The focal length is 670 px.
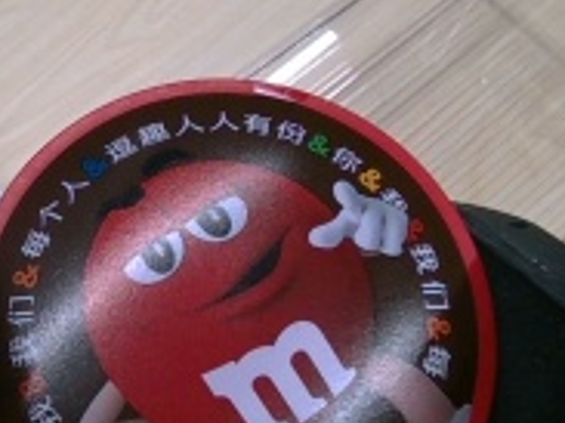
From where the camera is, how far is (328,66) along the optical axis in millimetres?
348

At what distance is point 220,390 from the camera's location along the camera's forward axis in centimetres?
6.7

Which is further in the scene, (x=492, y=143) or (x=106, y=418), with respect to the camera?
(x=492, y=143)

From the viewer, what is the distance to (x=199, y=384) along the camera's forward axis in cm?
6.7

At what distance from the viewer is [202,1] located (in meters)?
0.353

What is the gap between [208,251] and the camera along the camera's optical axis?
71 millimetres

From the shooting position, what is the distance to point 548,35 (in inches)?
14.61

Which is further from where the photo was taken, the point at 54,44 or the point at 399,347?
the point at 54,44

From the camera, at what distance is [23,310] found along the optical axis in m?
0.068

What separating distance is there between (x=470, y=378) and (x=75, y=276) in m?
0.043

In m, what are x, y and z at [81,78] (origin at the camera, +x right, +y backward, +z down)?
(-0.101, -0.328, -0.066)

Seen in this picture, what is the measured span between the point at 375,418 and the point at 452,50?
0.317m

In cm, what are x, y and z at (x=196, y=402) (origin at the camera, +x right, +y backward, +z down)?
(-0.9, -6.7, 1.9)

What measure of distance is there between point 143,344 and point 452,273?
0.034 metres

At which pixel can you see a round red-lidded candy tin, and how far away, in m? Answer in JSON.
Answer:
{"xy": [230, 341], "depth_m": 0.069}

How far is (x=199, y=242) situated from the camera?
0.071m

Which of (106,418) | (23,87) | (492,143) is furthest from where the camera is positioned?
(492,143)
